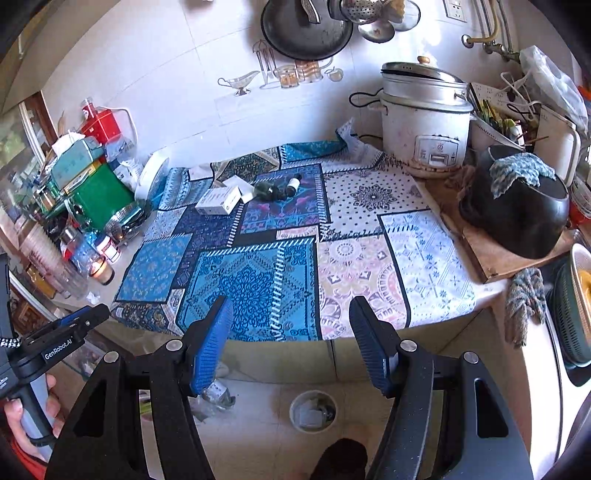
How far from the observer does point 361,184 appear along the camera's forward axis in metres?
0.517

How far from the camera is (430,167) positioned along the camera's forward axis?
43.1 centimetres

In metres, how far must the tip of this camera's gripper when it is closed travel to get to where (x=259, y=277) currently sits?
0.265

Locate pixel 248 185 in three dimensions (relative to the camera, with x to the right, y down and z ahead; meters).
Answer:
(-0.109, -0.159, 0.594)

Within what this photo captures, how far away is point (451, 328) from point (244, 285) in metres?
0.460

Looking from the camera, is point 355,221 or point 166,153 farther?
point 166,153

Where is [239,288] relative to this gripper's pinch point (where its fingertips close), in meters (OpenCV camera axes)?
(-0.085, 0.040, 0.250)

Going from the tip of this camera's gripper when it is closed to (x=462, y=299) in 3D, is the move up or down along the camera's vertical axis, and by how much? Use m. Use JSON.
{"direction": "down", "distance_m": 0.047}

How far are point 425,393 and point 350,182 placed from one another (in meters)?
0.535

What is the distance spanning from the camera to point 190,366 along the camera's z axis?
0.220 ft

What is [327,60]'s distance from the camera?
471 millimetres

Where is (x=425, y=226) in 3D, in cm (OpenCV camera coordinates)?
(26.2, -3.5, 37.9)

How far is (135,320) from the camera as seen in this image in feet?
1.253

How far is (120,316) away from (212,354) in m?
0.480

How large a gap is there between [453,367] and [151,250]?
24.95 inches

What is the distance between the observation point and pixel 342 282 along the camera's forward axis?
34.3 cm

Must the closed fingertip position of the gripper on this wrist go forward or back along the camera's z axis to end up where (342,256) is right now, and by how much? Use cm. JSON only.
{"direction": "forward", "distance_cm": 25.0}

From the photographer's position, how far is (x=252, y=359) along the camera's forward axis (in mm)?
565

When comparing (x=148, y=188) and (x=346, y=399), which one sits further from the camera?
(x=346, y=399)

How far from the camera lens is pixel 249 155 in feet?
2.243

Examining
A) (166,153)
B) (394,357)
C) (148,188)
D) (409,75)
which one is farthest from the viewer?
(166,153)

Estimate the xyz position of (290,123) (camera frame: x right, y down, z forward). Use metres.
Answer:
(0.006, -0.366, 0.621)

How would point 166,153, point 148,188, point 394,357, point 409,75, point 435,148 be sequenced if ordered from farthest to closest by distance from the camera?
point 166,153
point 148,188
point 435,148
point 409,75
point 394,357

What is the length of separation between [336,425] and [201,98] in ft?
4.215

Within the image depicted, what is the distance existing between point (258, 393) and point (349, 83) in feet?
4.091

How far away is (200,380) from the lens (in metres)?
0.066

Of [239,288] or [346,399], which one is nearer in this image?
[239,288]
